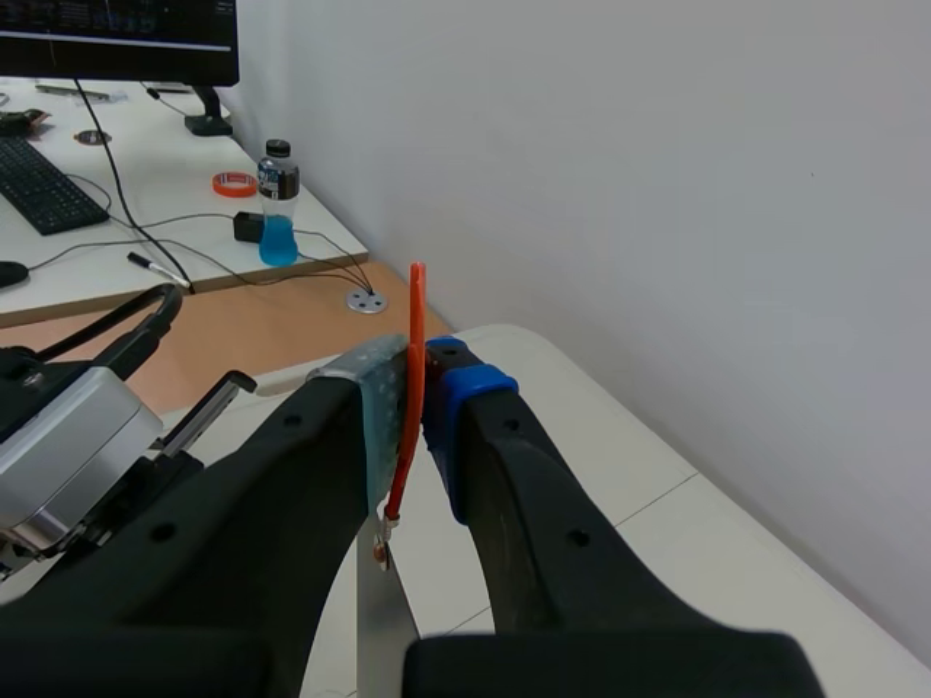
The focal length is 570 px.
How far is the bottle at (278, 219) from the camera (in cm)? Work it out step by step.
Real size ≈ 22.2 cm
Edges: (278, 140), (278, 265)
Size in pixels = 265 − 140 = 125 px
Distance from the camera = focal length × real size ÷ size in pixels = 570 × 22.2 ÷ 125 = 101.2 cm
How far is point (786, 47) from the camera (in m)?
0.501
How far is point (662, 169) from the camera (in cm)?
62.5
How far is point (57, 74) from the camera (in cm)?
108.3
